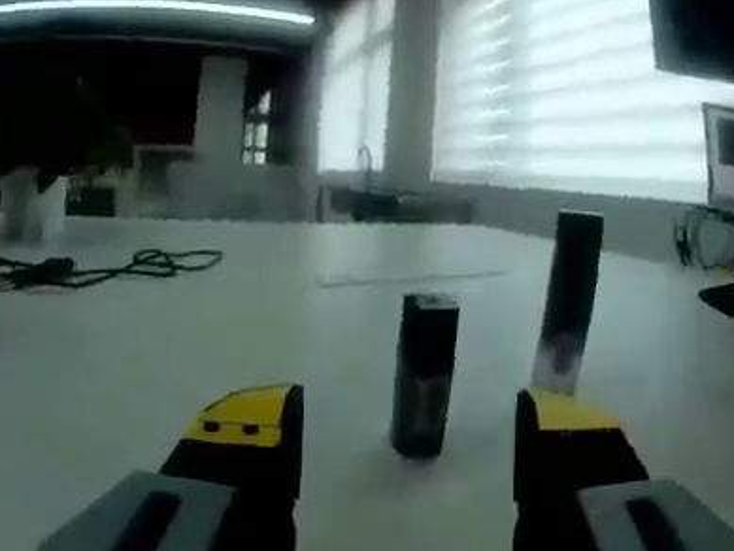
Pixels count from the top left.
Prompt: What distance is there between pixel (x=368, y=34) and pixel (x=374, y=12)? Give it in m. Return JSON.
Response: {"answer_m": 0.2}

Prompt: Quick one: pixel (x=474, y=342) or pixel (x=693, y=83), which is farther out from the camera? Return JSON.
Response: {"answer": "pixel (x=693, y=83)"}

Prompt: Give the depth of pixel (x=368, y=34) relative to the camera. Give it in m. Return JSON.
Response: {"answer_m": 2.8}

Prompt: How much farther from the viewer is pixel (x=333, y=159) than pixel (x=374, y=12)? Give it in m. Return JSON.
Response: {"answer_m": 0.8}

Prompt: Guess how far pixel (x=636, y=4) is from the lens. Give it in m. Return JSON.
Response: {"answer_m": 0.9}

